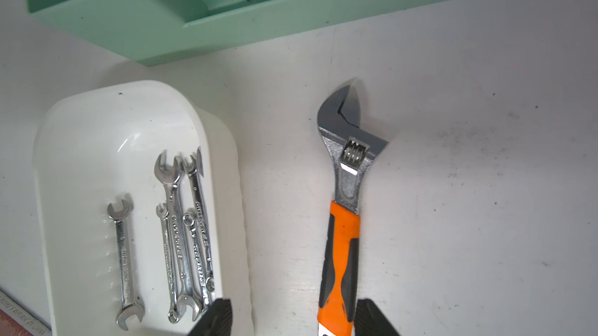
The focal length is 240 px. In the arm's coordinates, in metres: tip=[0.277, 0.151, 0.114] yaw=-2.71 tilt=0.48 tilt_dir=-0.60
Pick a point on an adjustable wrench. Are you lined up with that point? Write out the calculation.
Adjustable wrench: at (342, 251)
Going straight down, the gripper lands at: (322, 233)
Offset right in the image ≈ 0.017 m
Offset up in the image ≈ -0.008 m
Image right, in the arm's axes = (cos(yaw), sin(yaw)) = (cos(-2.71), sin(-2.71)) = (-0.908, -0.418)
Image up, in the arm's axes = (-sin(yaw), cos(yaw)) = (0.418, -0.908)
Move = offset right * image right + offset up * image up = 0.017 * (-0.908, -0.418) + (-0.008) * (0.418, -0.908) = (-0.019, 0.000) m
New position = tip + move = (0.277, 0.151) + (-0.019, 0.000) = (0.258, 0.151) m
Length of the move = sqrt((-0.019)^2 + 0.000^2) = 0.019 m
Lined up (within 0.02 m)? 0.019 < 0.02, so yes
